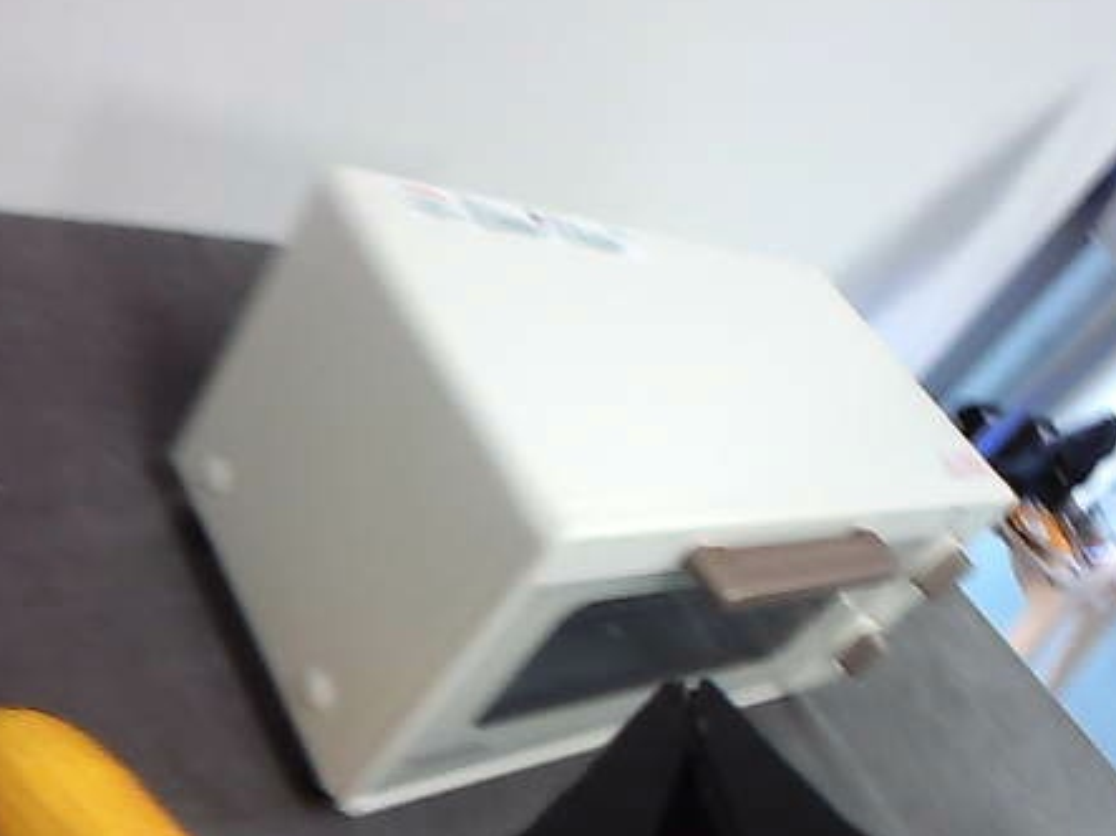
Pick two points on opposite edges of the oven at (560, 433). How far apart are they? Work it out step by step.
Real size ≈ 38.8 cm
Opposite edges: (208, 533), (882, 343)
Apparent size = √((882 - 208)² + (533 - 343)²) = 700 px
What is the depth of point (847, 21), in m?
0.919
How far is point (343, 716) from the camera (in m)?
0.451
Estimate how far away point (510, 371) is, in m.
0.437
